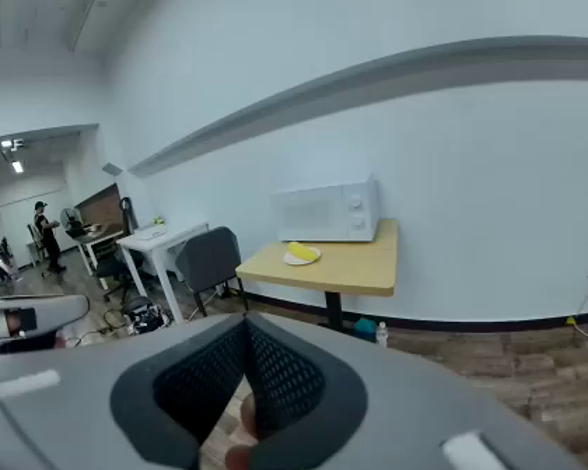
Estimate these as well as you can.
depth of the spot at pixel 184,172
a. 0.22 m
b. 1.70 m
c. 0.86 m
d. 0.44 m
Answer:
b
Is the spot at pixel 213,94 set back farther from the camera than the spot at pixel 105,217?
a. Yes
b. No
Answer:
b
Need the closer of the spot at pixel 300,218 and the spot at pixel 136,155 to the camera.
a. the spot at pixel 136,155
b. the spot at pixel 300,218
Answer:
b
